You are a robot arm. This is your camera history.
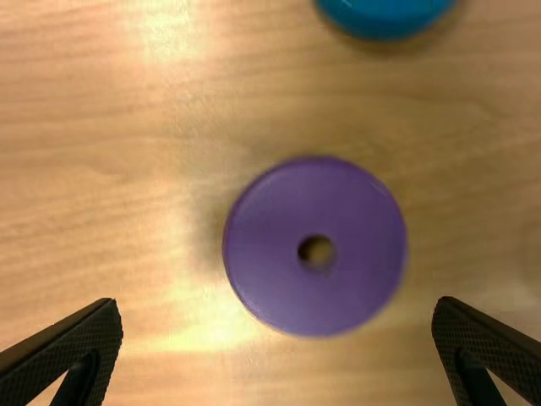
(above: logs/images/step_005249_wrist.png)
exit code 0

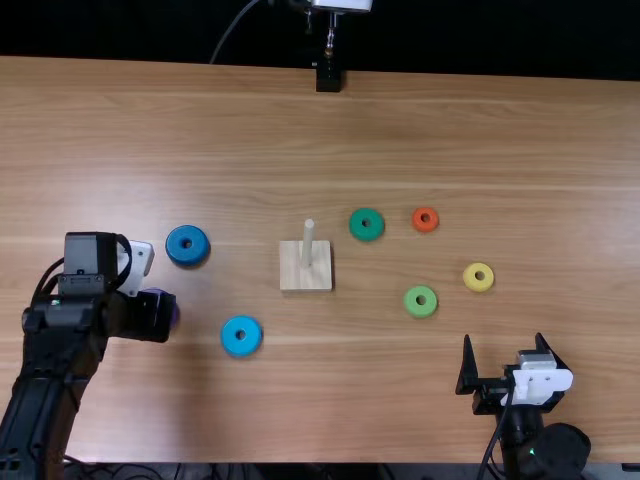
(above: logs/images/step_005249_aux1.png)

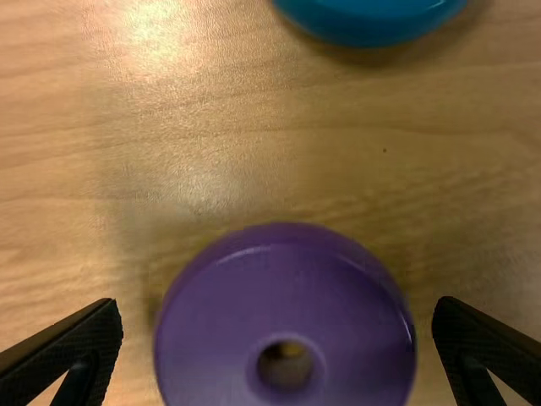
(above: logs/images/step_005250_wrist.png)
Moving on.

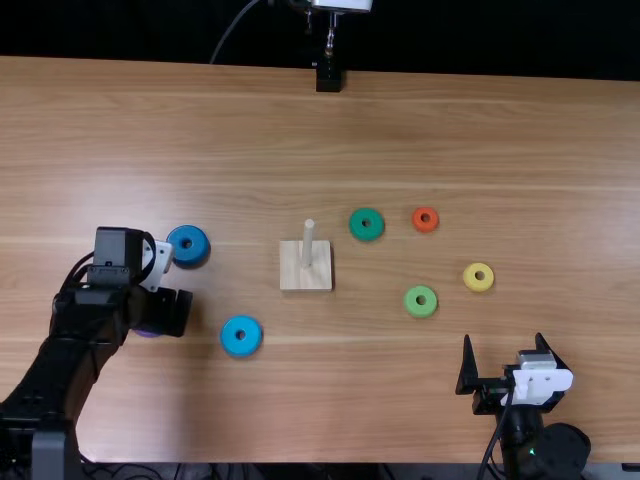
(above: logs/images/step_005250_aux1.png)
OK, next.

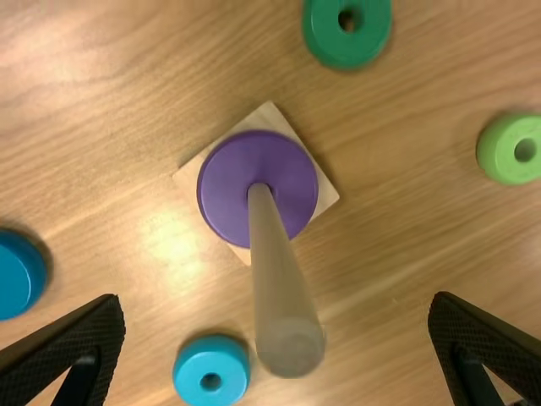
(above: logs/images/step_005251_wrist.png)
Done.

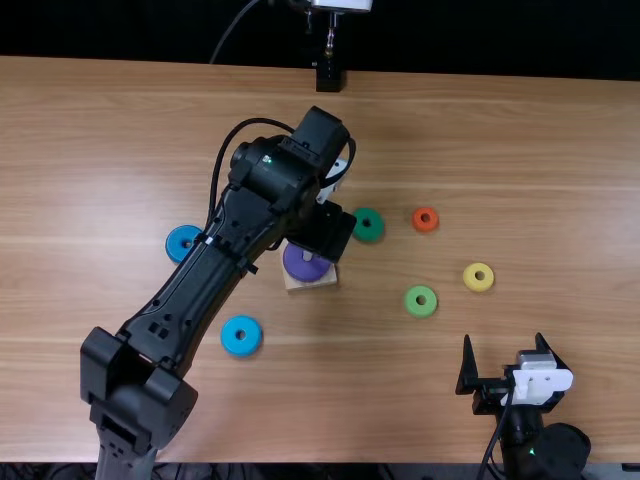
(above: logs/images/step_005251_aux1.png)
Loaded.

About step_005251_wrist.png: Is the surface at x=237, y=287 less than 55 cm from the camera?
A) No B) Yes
B
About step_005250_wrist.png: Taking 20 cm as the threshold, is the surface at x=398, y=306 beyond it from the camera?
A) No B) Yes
A
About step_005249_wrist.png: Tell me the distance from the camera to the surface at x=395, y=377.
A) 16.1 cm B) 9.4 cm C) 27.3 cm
A
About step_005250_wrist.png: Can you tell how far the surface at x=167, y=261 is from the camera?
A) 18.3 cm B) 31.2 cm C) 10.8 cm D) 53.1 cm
C
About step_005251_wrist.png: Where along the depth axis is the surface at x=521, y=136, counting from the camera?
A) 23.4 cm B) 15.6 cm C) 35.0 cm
A
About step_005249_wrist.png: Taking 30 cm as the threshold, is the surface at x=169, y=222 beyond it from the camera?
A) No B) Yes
A
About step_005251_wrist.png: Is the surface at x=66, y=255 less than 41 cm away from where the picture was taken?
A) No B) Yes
B
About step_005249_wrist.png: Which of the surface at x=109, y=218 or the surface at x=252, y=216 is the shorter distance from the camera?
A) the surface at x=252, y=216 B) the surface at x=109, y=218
A
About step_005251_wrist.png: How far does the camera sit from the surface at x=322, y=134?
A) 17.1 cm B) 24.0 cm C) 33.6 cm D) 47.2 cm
B
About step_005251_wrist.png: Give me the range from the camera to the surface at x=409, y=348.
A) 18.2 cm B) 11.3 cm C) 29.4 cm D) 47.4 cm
C
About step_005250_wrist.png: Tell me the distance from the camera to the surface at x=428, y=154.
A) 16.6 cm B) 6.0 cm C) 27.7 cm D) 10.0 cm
D
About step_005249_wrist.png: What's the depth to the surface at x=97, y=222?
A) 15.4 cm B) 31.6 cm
A
